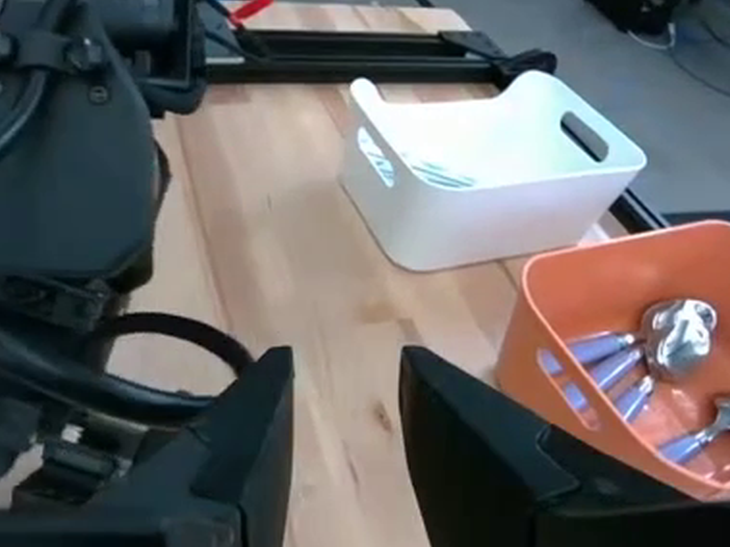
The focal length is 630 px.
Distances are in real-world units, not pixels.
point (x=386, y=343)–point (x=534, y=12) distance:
3257mm
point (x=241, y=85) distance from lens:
584mm
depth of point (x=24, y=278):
167mm
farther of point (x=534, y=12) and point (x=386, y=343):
point (x=534, y=12)
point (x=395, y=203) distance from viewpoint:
423mm
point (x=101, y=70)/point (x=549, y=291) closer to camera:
point (x=101, y=70)
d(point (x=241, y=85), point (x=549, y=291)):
354mm
